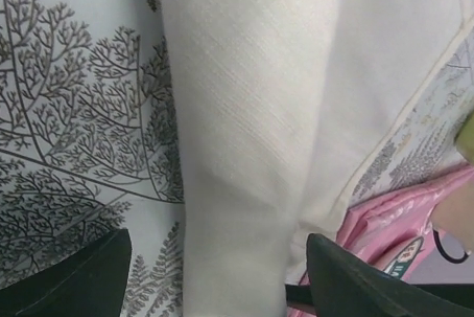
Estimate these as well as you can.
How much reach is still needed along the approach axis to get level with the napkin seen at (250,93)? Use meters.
Roughly 0.015 m.
